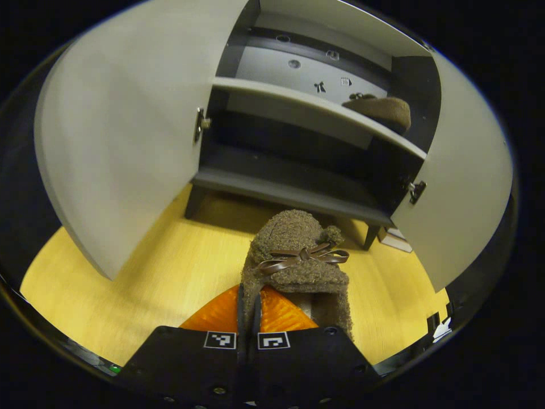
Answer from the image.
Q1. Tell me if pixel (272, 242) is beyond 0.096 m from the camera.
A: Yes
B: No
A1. A

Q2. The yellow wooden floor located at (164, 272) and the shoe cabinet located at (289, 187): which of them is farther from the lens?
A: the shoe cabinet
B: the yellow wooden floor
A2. A

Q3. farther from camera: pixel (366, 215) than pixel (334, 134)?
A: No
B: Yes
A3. A

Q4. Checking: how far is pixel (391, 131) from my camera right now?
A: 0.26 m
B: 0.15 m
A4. A

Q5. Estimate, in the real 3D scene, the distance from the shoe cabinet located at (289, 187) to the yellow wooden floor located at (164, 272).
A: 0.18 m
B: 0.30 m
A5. B

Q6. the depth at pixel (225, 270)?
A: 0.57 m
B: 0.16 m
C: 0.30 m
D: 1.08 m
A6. C

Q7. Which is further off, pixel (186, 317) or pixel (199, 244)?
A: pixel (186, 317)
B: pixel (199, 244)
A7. B

